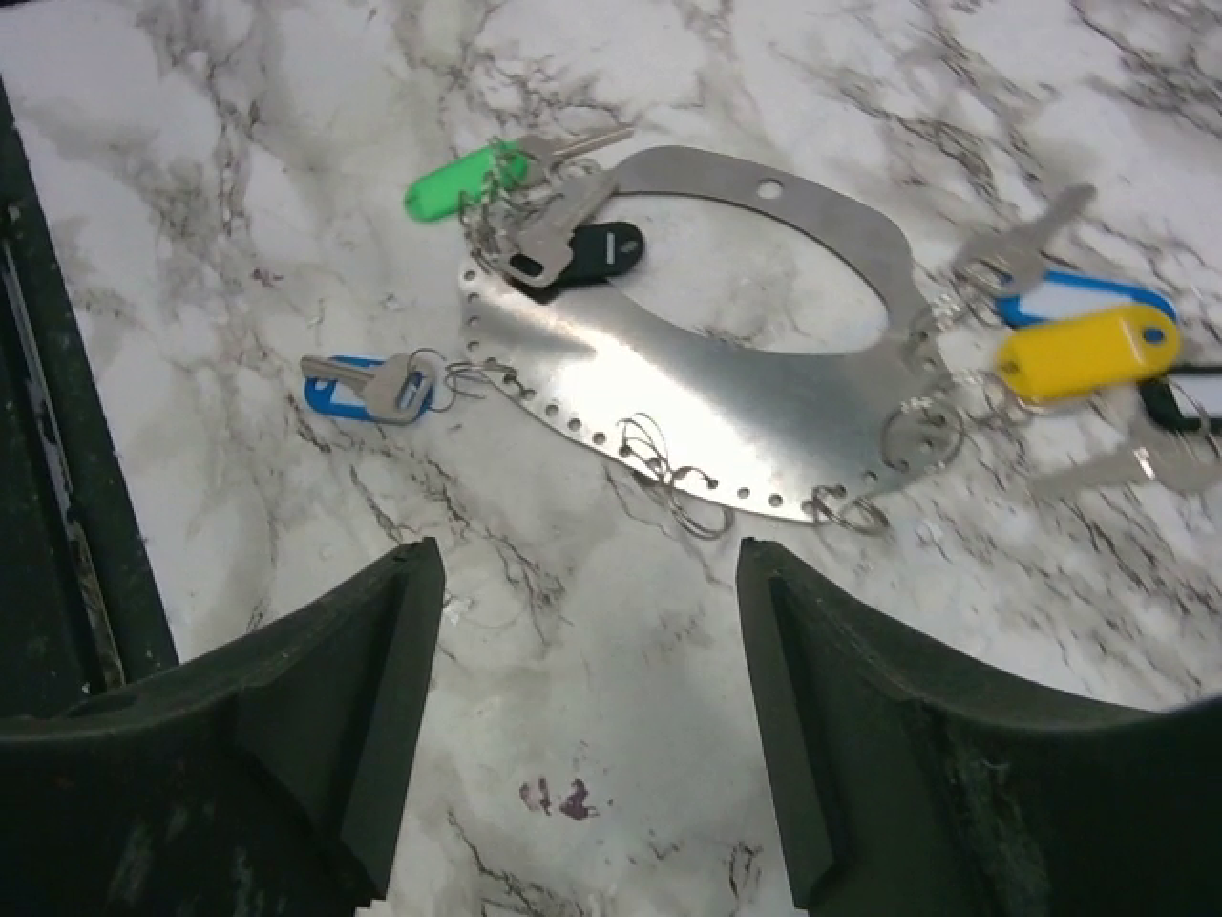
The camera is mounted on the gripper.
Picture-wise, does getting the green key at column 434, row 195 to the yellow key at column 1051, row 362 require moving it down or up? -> down
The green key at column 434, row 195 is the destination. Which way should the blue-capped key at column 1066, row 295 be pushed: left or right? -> left
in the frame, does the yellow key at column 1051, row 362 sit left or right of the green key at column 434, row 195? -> right
